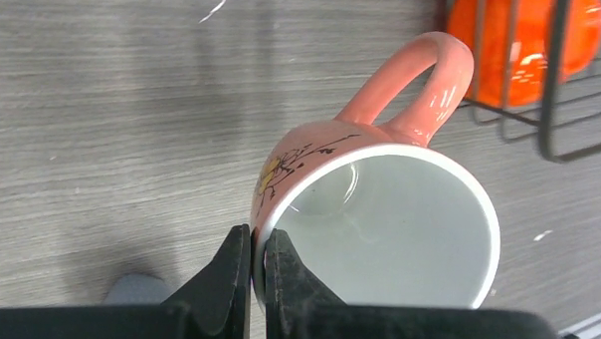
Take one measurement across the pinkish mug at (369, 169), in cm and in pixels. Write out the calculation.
Actual span: about 6.7 cm
Endpoints: (263, 169), (465, 169)
Span in the image = 465 - 263 = 202 px
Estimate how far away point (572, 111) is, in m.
0.45
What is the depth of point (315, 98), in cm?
30.4
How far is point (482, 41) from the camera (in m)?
0.29
